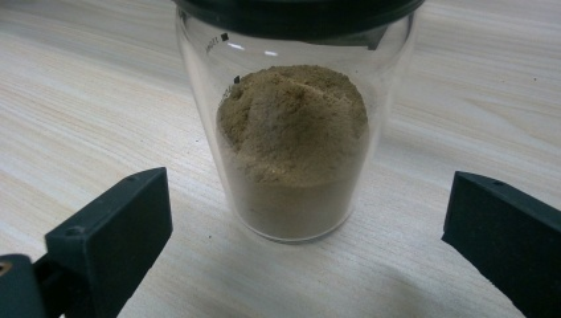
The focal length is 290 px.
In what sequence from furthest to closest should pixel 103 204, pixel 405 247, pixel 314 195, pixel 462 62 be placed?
pixel 462 62 > pixel 405 247 > pixel 314 195 > pixel 103 204

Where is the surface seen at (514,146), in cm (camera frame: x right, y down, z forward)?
(15.0, -0.8, 18.3)

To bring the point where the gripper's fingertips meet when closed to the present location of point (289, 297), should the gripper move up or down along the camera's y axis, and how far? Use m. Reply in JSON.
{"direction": "down", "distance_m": 0.057}

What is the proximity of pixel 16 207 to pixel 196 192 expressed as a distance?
0.333ft

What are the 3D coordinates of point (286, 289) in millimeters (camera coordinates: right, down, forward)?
(3, 61, 133)

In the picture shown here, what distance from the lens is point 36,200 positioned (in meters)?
0.165

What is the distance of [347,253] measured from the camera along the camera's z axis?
0.143 metres

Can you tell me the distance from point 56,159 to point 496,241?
0.230 meters

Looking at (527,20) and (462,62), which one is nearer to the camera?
(462,62)

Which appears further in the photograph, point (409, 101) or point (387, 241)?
point (409, 101)

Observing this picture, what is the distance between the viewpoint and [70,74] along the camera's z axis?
23.9 centimetres

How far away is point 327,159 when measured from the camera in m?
0.097

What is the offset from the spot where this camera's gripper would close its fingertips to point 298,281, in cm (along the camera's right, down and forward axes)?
(0.0, 5.1, 2.3)

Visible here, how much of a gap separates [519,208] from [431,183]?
102mm

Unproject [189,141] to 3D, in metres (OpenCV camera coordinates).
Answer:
(-0.060, -0.012, 0.192)

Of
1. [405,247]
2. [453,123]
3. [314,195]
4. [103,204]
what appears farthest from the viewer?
[453,123]

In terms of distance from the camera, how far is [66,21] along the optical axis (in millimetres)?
295

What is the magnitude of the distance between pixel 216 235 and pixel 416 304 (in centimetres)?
10.0

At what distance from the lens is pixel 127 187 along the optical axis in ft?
0.245

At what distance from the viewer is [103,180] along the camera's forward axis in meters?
0.173

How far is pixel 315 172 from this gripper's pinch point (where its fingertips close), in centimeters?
1.2

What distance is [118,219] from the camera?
0.212ft

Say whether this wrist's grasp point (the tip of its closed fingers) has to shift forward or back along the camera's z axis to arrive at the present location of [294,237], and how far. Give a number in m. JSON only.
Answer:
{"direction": "forward", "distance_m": 0.027}

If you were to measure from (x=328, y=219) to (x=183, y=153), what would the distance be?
0.343ft

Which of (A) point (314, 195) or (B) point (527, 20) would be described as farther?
(B) point (527, 20)

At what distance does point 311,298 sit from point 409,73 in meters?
0.190

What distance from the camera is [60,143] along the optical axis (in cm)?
19.2
